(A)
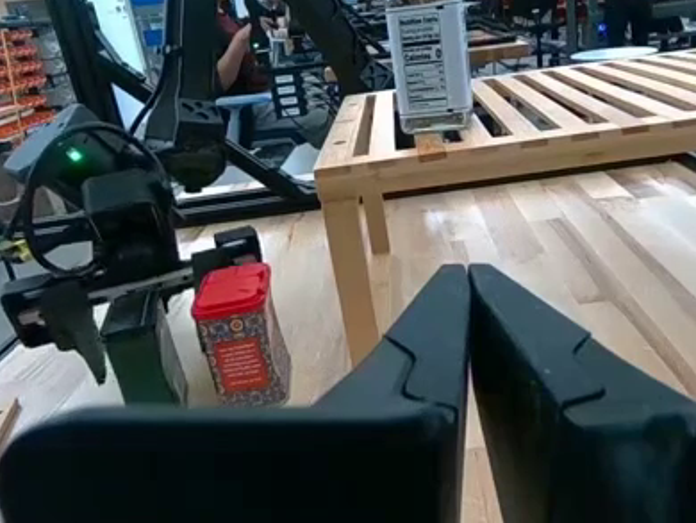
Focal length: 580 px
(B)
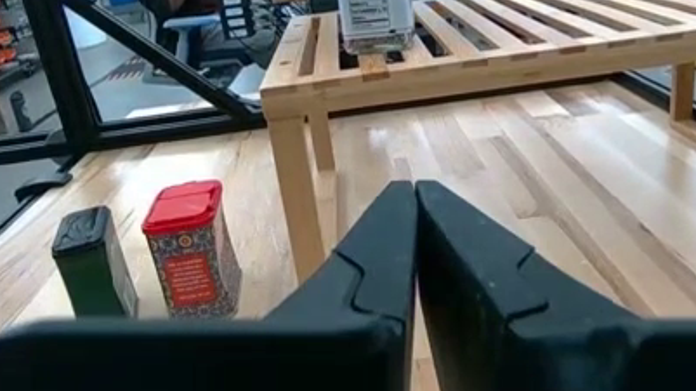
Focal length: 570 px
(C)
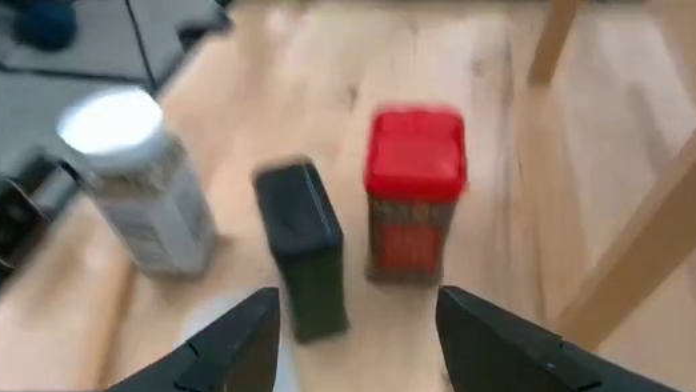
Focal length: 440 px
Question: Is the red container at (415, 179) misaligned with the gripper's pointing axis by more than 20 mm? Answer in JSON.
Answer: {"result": true}

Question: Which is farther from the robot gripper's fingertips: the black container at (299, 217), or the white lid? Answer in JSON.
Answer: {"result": "white lid"}

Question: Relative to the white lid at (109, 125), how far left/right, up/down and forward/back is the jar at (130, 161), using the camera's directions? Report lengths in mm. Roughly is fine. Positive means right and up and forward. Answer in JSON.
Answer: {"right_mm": 9, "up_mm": -16, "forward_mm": 1}

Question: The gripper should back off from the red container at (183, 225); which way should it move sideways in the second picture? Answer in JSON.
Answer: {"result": "right"}

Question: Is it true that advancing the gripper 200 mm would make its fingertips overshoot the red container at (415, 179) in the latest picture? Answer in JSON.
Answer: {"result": true}

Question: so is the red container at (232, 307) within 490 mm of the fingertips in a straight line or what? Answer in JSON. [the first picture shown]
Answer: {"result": true}

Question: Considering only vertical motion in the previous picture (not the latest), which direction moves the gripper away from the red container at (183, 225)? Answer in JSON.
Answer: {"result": "up"}

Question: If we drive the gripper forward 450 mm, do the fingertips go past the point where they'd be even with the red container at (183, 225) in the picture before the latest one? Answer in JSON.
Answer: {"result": true}

